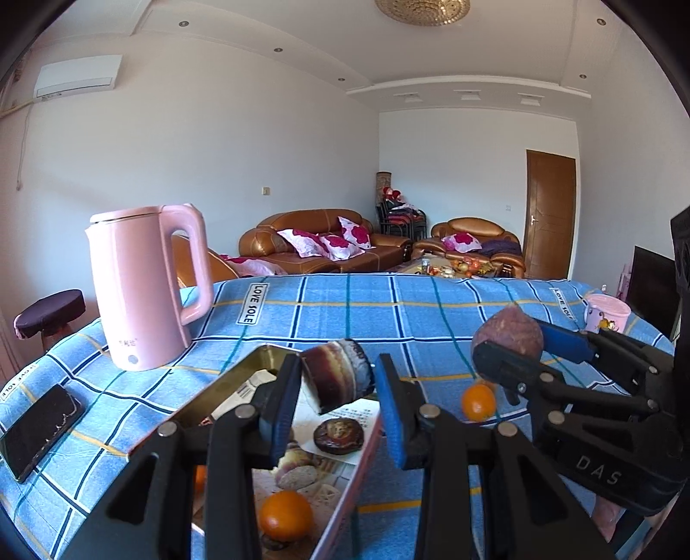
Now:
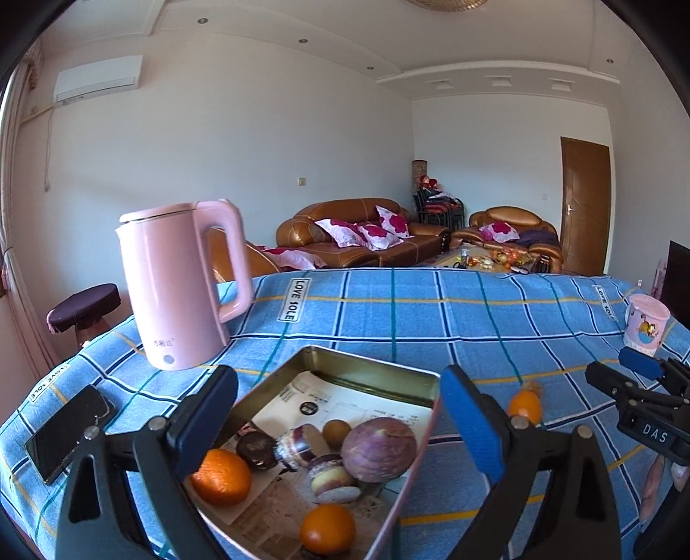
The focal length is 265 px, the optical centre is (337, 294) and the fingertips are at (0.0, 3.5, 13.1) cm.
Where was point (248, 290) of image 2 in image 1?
[209, 294]
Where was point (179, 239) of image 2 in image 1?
[145, 242]
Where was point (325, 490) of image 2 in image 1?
[284, 479]
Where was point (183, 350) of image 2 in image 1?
[146, 351]
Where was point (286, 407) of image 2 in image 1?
[243, 402]
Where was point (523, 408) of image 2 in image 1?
[477, 402]
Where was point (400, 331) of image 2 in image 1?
[355, 332]
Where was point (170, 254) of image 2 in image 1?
[137, 255]
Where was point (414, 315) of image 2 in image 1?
[368, 318]
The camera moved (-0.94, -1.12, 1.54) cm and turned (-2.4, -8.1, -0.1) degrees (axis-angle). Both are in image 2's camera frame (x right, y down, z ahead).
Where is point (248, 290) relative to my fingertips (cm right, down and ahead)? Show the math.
Same point in image 1: (209, 294)
Lens distortion: small
Corrected for the turn = (209, 294) rotated by (2.4, 8.1, 0.1) degrees = (252, 283)
Parallax in y = 283 − 290 = -7 px, too small to triangulate
Depth ≈ 34.4 cm
Right of the camera ≈ -12.1 cm
Down from the camera ≈ -0.6 cm
Offset = (right, down, depth) − fingertips = (-12.1, -0.6, 34.4) − (0.0, 3.5, 13.1) = (-12.1, -4.1, 21.3) cm
Is that point where the fingertips would close? no
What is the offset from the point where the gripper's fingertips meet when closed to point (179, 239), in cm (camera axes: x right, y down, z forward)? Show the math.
Same point in image 1: (145, 242)
Lens distortion: too large to triangulate
Depth ≈ 27.5 cm
Right of the camera ≈ -19.2 cm
Down from the camera ≈ -6.7 cm
Offset = (right, down, depth) − fingertips = (-19.2, -6.7, 27.5) − (0.0, 3.5, 13.1) = (-19.2, -10.2, 14.4) cm
Is that point where the fingertips would close? no
